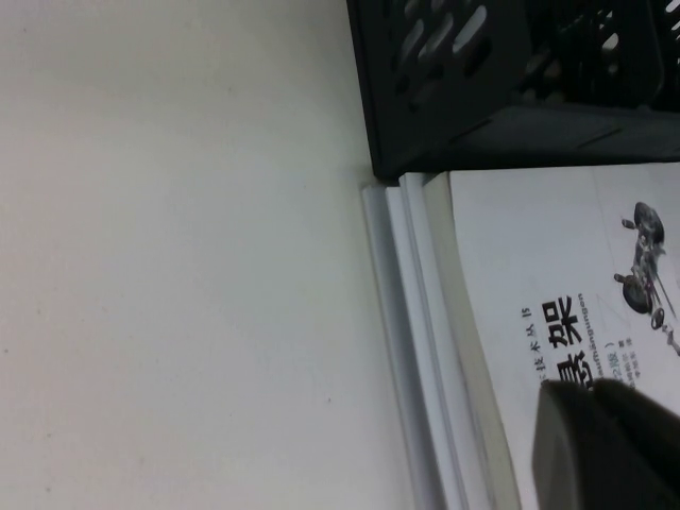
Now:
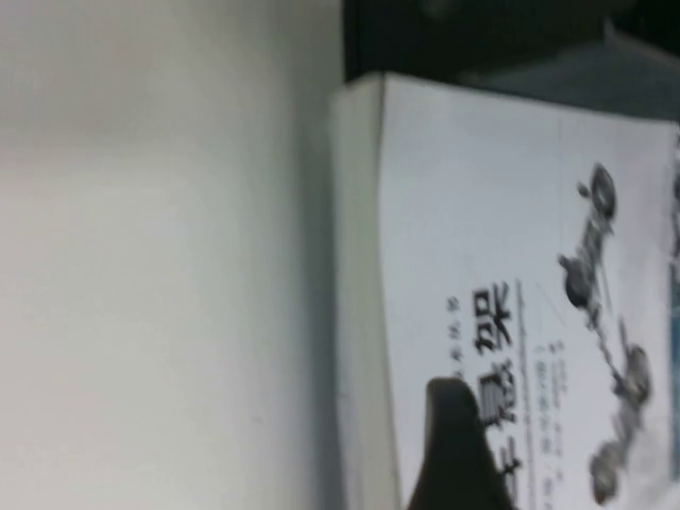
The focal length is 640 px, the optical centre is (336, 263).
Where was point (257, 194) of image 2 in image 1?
[339, 251]
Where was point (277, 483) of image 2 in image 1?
[372, 459]
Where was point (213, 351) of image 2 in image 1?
[315, 358]
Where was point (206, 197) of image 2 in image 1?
[303, 255]
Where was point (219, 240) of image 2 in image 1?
[314, 283]
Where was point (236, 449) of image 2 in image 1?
[338, 430]
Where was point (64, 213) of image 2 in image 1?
[215, 268]
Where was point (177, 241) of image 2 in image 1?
[286, 285]
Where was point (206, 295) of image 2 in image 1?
[308, 320]
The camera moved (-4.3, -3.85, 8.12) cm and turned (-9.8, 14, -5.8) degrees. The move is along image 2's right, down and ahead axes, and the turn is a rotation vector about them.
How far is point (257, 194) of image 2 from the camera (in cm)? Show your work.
Match in image 1: (339, 251)
Lens distortion: small
Corrected for the turn = (339, 251) rotated by (9.8, -14, 5.8) degrees = (185, 130)
Disparity in x = 185 - 257 = -72 px
Pixels from centre = 185 - 336 = -151 px
Depth = (focal length * move right - pixels from centre * move ahead) / disparity = (640 * (-4.3) - (-151) * 8.12) / (-72) = (-2752 - (-1226.12)) / (-72) = -1525.88 / (-72) = 21.2 cm
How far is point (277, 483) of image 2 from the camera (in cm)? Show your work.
Match in image 1: (372, 459)
Lens distortion: small
Corrected for the turn = (372, 459) rotated by (9.8, -14, 5.8) degrees = (201, 341)
Disparity in y = 341 - 483 = -142 px
Pixels from centre = 341 - 263 = 78 px
Depth = (focal length * move down - pixels from centre * move ahead) / disparity = (640 * (-3.85) - 78 * 8.12) / (-142) = (-2464 - 633.36) / (-142) = -3097.36 / (-142) = 21.8 cm
